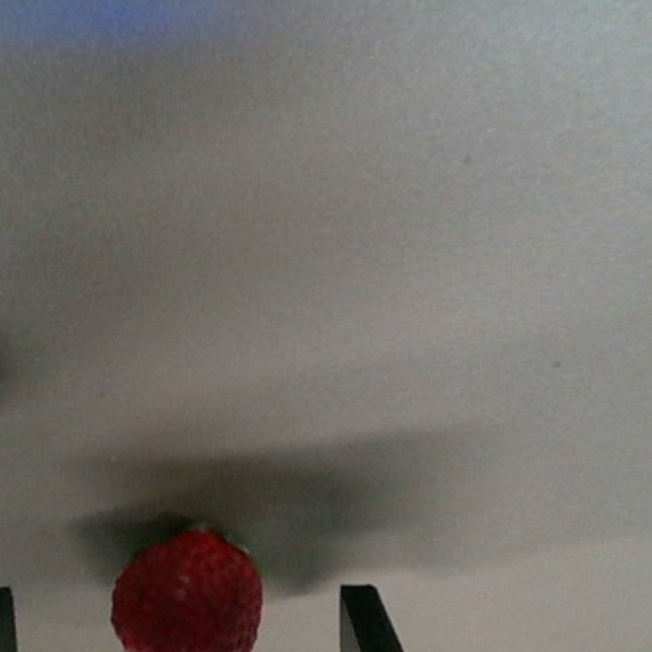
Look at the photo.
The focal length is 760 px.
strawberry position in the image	(185, 615)
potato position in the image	potato not found
